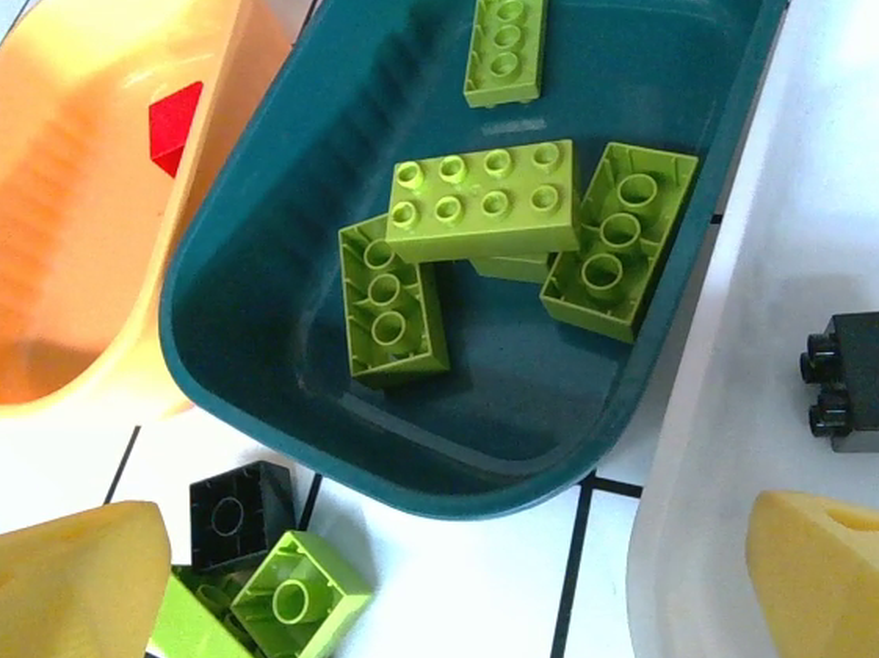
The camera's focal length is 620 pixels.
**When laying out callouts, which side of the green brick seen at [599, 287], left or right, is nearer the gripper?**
left

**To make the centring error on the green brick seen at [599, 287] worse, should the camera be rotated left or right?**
left

